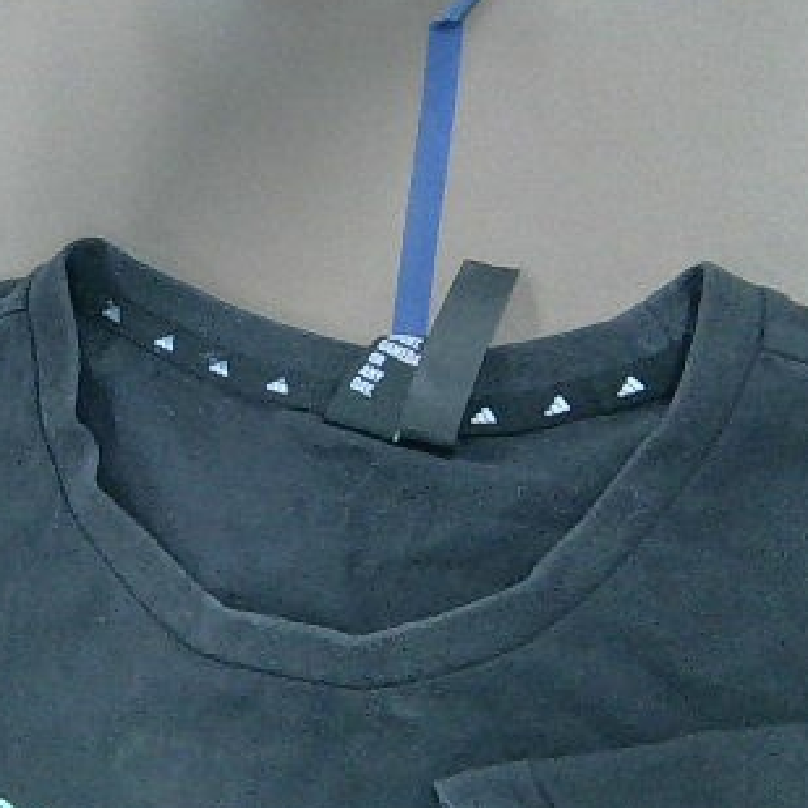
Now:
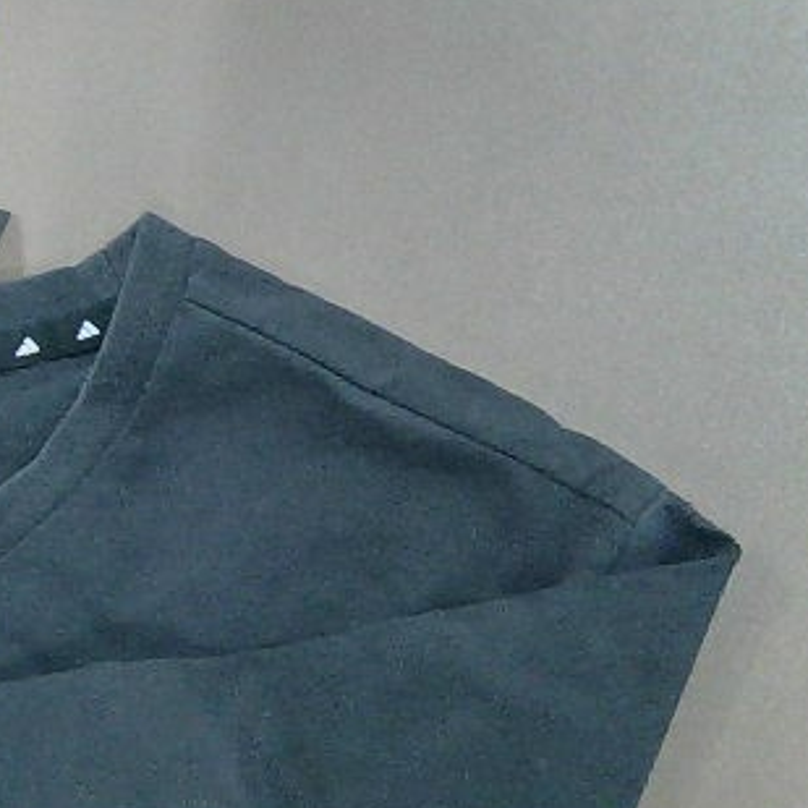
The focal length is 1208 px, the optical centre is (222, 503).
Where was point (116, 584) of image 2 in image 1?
[691, 648]
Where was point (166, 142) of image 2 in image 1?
[697, 192]
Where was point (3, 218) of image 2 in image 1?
[514, 276]
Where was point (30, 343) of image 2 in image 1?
[560, 402]
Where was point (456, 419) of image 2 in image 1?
out of view
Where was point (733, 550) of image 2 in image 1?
out of view
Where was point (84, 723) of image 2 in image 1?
[684, 795]
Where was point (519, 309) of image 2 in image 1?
out of view
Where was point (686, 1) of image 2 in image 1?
out of view
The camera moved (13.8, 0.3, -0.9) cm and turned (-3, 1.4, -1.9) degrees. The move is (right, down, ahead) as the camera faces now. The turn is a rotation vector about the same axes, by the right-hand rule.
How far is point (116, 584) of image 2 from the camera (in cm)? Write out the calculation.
Match in image 1: (691, 648)
Lens distortion: small
With the camera's turn undone = (691, 648) rotated by (3, -1.4, 1.9) degrees = (651, 598)
Shift in x = 651 - 116 = 535 px
Pixels from centre = 651 - 222 = 429 px
Depth = (focal length × move right - pixels from centre × move ahead) / shift = (1208 × 13.8 - 429 × (-0.9)) / 535 = (16670.4 - (-386.1)) / 535 = 17056.5 / 535 = 31.9 cm
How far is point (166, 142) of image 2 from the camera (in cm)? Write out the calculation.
Match in image 1: (697, 192)
Lens distortion: small
With the camera's turn undone = (697, 192) rotated by (3, -1.4, 1.9) degrees = (681, 143)
Shift in x = 681 - 166 = 515 px
Pixels from centre = 681 - 222 = 459 px
Depth = (focal length × move right - pixels from centre × move ahead) / shift = (1208 × 13.8 - 459 × (-0.9)) / 515 = (16670.4 - (-413.1)) / 515 = 17083.5 / 515 = 33.2 cm
